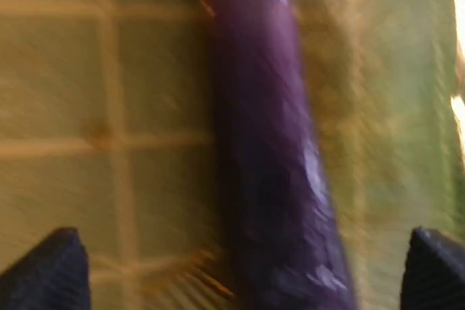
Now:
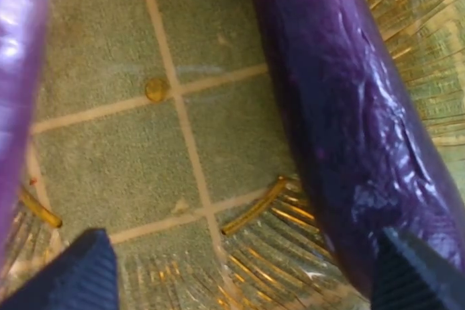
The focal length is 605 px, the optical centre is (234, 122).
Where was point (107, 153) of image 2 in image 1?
[34, 191]
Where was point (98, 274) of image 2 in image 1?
on the gripper
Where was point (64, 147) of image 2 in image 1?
out of view
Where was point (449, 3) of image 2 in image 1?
[359, 114]
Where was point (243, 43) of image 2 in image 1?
[189, 108]
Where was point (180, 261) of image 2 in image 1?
out of view
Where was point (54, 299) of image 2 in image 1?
on the gripper
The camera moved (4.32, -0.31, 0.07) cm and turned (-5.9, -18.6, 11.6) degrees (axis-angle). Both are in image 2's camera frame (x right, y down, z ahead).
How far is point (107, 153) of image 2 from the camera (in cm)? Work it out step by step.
In image 1: (34, 191)
Lens distortion: small
With the camera's turn undone = (34, 191) rotated by (5.9, 18.6, -11.6) degrees = (247, 144)
Parallax in x = 247 - 107 = 140 px
Pixels from centre = 247 - 234 = 13 px
Depth = (focal length * move right - pixels from centre * move ahead) / parallax = (605 * 4.32 - 13 * 0.07) / 140 = (2613.6 - 0.91) / 140 = 2612.69 / 140 = 18.7 cm
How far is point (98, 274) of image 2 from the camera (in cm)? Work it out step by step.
In image 1: it moves with the camera, so can't triangulate
Estimated depth ~ 10.1 cm
